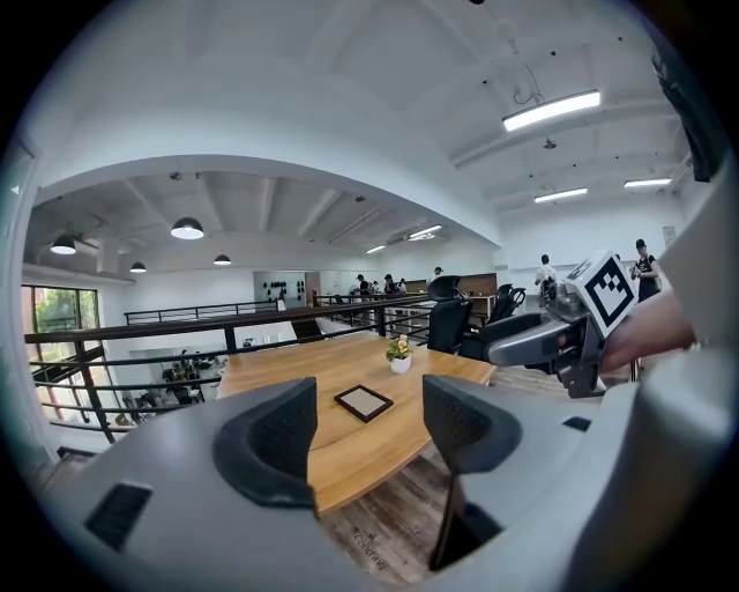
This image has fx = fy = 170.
Measured from the camera, the point at (447,216) is 7.8 ft away.
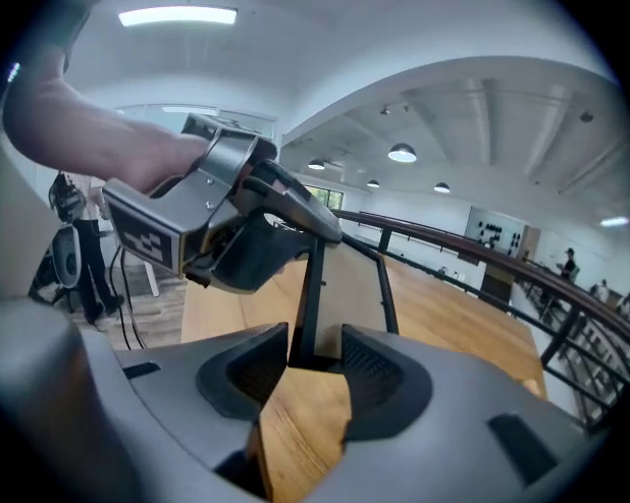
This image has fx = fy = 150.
Measured from the camera, the point at (241,241) is 0.4 ft away.
